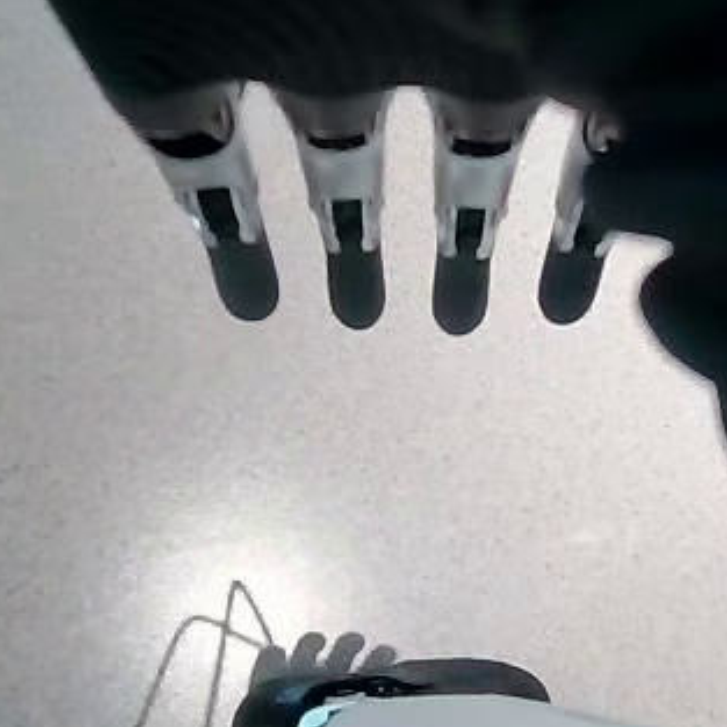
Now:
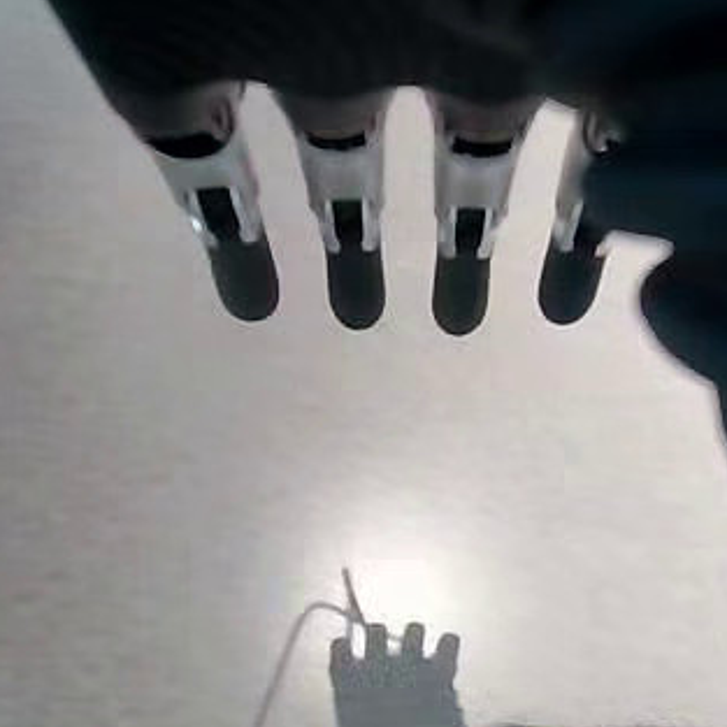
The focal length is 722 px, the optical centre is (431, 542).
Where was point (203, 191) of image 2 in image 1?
on the gripper
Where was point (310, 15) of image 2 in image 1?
on the gripper
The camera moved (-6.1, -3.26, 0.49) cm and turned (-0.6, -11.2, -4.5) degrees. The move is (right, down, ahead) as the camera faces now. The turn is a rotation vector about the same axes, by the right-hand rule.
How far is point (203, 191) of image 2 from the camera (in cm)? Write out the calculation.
In image 1: it moves with the camera, so can't triangulate
Depth by eye ≈ 13.3 cm
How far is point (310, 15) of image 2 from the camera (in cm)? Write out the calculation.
In image 1: it moves with the camera, so can't triangulate
Depth by eye ≈ 7.1 cm
